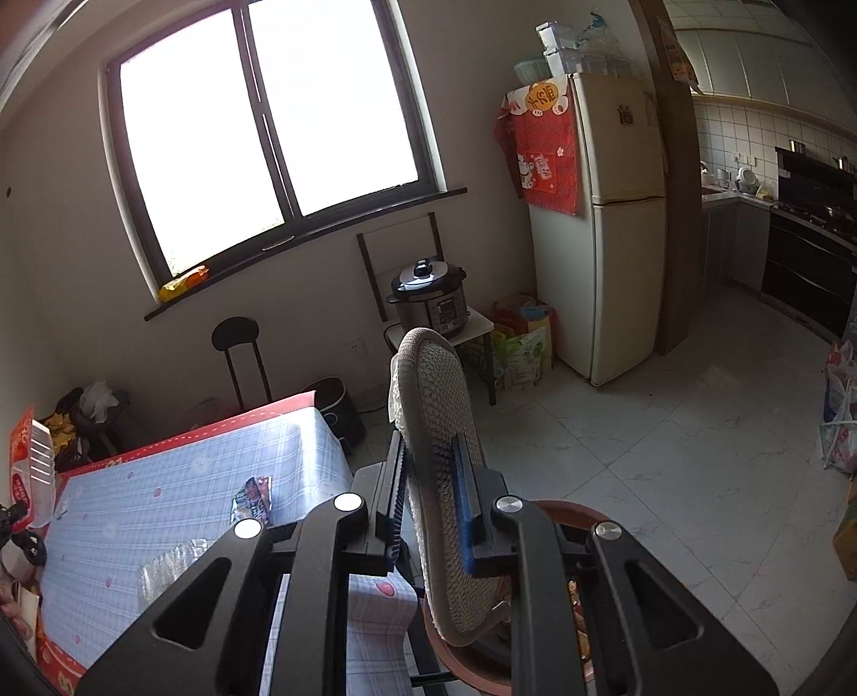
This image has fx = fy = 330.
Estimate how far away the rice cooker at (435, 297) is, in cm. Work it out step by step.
True size ~ 27.2 cm
Edge pixels: (392, 292), (465, 301)
Size in the image = sqrt((465 - 392)**2 + (301 - 292)**2) = 74 px
Distance from the camera = focal length * true size / size in the image = 330 * 27.2 / 74 = 121.3 cm
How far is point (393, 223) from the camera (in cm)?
135.8
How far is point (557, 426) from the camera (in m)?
1.33
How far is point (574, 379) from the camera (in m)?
1.53
